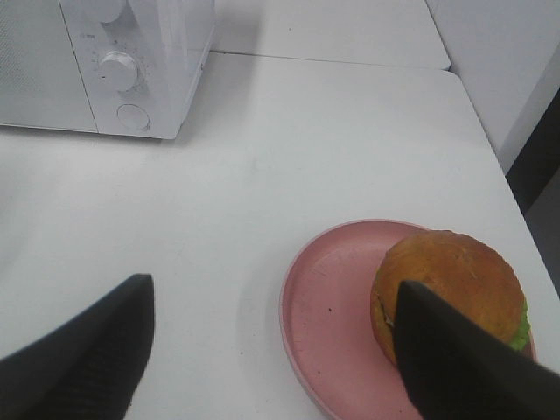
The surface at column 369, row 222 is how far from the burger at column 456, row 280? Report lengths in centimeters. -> 14 centimeters
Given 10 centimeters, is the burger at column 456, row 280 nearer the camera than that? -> no
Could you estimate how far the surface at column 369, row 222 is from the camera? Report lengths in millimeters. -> 430 millimeters
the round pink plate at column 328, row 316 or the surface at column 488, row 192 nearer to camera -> the round pink plate at column 328, row 316
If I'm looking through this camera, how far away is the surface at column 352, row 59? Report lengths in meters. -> 0.71 meters
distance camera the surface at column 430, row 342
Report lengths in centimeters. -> 10 centimeters
